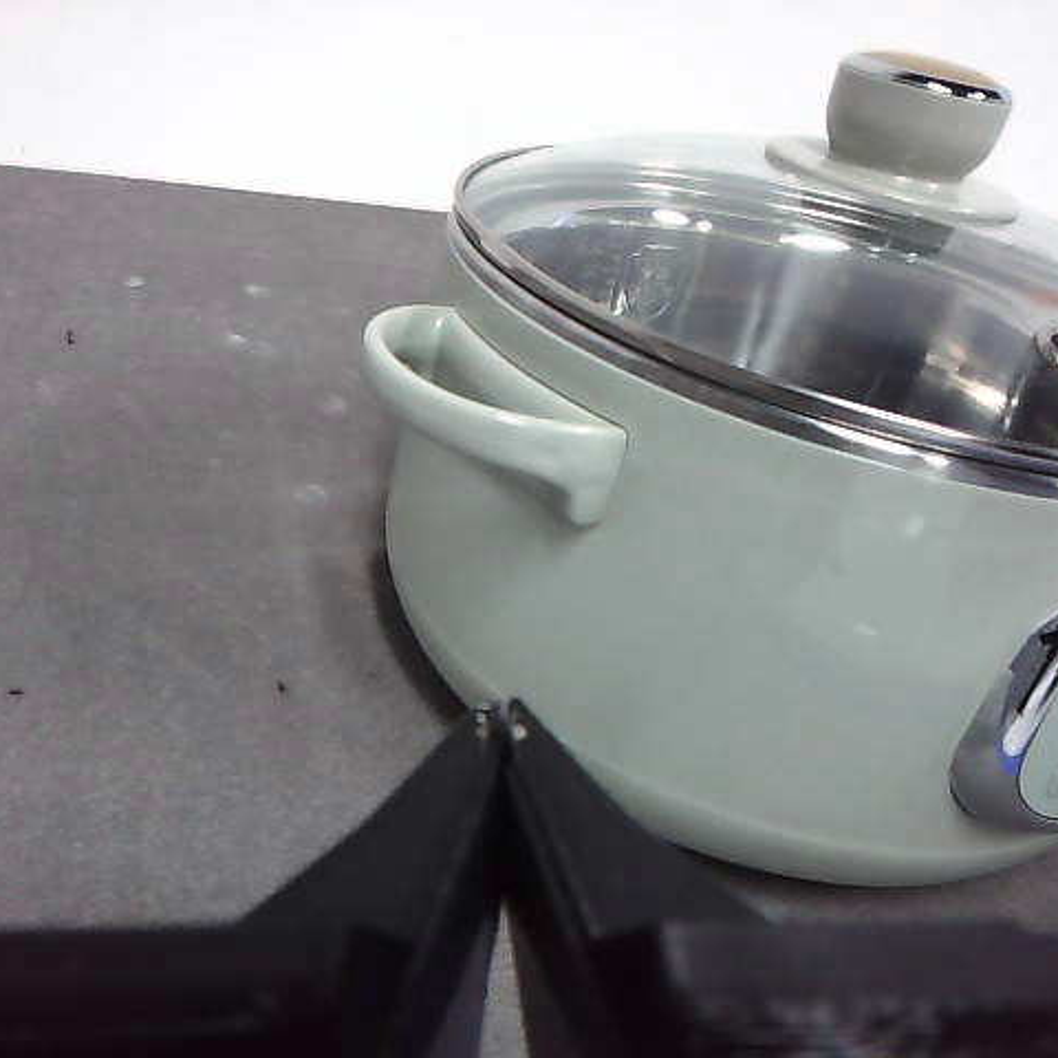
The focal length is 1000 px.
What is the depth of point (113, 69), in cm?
68.0
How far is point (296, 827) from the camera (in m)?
0.273
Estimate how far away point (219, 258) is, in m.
0.607
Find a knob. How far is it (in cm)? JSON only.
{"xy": [907, 115], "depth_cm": 25.2}
